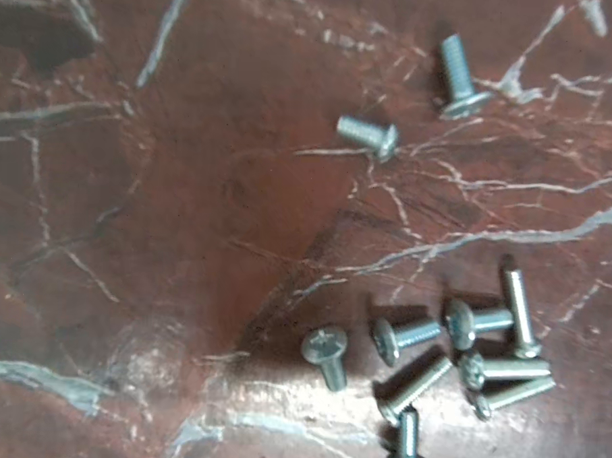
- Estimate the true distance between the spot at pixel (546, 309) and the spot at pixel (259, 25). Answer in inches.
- 3.9 in
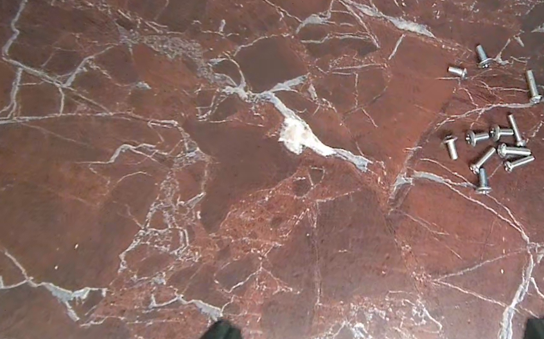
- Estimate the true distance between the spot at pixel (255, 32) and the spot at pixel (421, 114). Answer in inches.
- 5.2 in
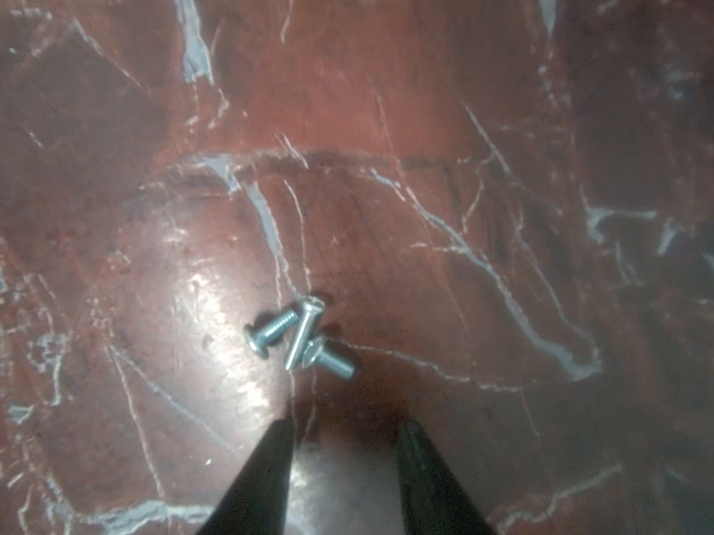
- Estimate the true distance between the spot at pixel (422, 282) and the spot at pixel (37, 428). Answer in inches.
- 5.4 in
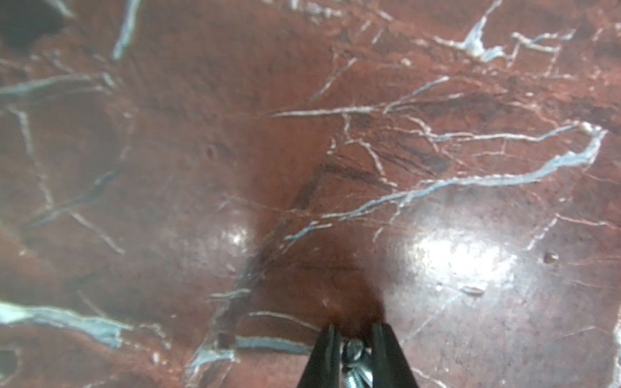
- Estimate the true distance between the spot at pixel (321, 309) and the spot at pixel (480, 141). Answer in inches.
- 2.6 in
